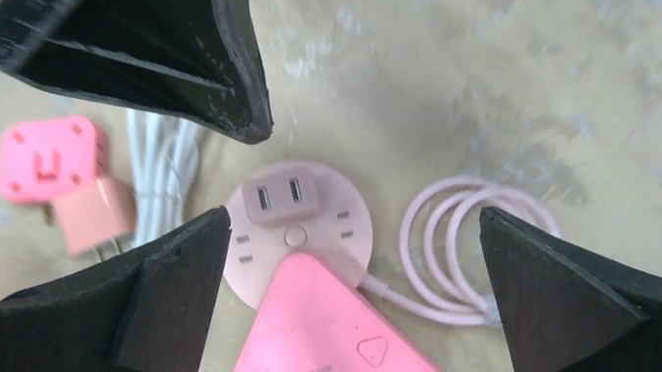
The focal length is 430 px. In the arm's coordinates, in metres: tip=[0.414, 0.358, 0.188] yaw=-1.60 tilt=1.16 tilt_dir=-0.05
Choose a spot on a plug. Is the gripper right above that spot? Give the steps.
Plug: pixel (282, 201)
Where the gripper would land: (347, 251)
Offset right in the image ~ -0.037 m
Offset up in the image ~ 0.023 m
Image right, in the arm's axes = (cos(yaw), sin(yaw)) = (cos(-1.60), sin(-1.60)) = (-0.029, -1.000)
Image up, in the arm's axes = (-sin(yaw), cos(yaw)) = (1.000, -0.029)
Move = offset right * image right + offset up * image up = -0.037 * (-0.029, -1.000) + 0.023 * (1.000, -0.029) = (0.024, 0.036) m
Goal = tip + move = (0.414, 0.358) + (0.024, 0.036) = (0.438, 0.394) m
Length of the move = sqrt(0.024**2 + 0.036**2) = 0.043 m
Lined up (within 0.02 m)? 0.043 >= 0.02, so no
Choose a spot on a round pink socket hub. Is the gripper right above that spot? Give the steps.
Round pink socket hub: pixel (328, 230)
Where the gripper would land: (347, 251)
Offset right in the image ~ -0.012 m
Offset up in the image ~ 0.013 m
Image right, in the arm's axes = (cos(yaw), sin(yaw)) = (cos(-1.60), sin(-1.60)) = (-0.029, -1.000)
Image up, in the arm's axes = (-sin(yaw), cos(yaw)) = (1.000, -0.029)
Move = offset right * image right + offset up * image up = -0.012 * (-0.029, -1.000) + 0.013 * (1.000, -0.029) = (0.013, 0.012) m
Goal = tip + move = (0.414, 0.358) + (0.013, 0.012) = (0.427, 0.370) m
Length of the move = sqrt(0.013**2 + 0.012**2) = 0.018 m
Lined up (within 0.02 m)? 0.018 < 0.02, so yes
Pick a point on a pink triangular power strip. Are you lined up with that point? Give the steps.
Pink triangular power strip: pixel (320, 332)
Where the gripper would land: (347, 251)
Offset right in the image ~ -0.015 m
Offset up in the image ~ -0.045 m
Image right, in the arm's axes = (cos(yaw), sin(yaw)) = (cos(-1.60), sin(-1.60)) = (-0.029, -1.000)
Image up, in the arm's axes = (-sin(yaw), cos(yaw)) = (1.000, -0.029)
Move = offset right * image right + offset up * image up = -0.015 * (-0.029, -1.000) + (-0.045) * (1.000, -0.029) = (-0.045, 0.016) m
Goal = tip + move = (0.414, 0.358) + (-0.045, 0.016) = (0.369, 0.374) m
Length of the move = sqrt((-0.045)**2 + 0.016**2) = 0.048 m
Lined up (within 0.02 m)? 0.048 >= 0.02, so no
